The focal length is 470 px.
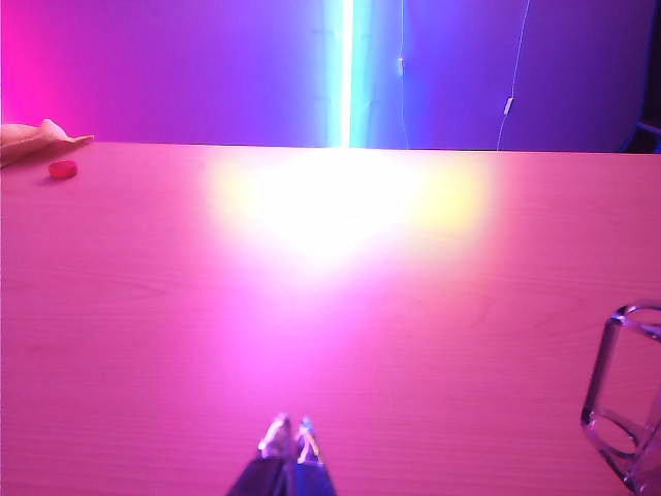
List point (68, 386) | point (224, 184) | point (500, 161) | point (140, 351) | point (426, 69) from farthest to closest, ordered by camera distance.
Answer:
point (426, 69), point (500, 161), point (224, 184), point (140, 351), point (68, 386)

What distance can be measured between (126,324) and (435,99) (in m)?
1.741

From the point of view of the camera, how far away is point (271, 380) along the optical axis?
30.7 centimetres

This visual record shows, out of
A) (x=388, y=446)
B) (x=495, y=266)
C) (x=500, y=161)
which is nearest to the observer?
(x=388, y=446)

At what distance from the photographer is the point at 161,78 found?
181.9cm

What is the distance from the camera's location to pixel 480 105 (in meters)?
1.874

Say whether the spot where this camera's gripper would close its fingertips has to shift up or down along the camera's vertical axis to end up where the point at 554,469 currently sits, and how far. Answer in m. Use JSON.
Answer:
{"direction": "down", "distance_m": 0.080}

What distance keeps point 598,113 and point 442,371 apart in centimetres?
191.2

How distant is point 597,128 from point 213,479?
6.756ft

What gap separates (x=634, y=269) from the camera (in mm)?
424

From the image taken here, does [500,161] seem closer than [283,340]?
No

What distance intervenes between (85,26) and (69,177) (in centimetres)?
145.5

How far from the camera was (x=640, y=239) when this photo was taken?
47.3 cm

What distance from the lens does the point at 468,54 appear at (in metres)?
1.794

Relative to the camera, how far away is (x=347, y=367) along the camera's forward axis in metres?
0.317

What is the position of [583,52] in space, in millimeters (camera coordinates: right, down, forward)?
(911, -736, 1760)

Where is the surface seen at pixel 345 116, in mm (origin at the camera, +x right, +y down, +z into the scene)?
(26, -543, 1912)

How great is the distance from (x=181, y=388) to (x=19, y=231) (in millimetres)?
311

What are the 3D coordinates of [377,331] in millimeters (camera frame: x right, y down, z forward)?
(29, 61, 349)

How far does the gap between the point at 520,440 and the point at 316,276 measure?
8.20 inches

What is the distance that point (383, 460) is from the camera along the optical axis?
0.256m

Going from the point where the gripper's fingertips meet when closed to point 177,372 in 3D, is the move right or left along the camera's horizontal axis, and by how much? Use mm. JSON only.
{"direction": "left", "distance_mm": 99}

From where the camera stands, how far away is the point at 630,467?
221 mm

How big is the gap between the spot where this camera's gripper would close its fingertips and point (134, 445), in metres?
0.211

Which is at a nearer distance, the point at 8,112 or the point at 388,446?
the point at 388,446

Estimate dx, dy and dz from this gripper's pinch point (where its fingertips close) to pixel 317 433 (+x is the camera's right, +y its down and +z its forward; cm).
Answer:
(-0.3, 6.8, 17.6)

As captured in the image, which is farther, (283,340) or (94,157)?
(94,157)
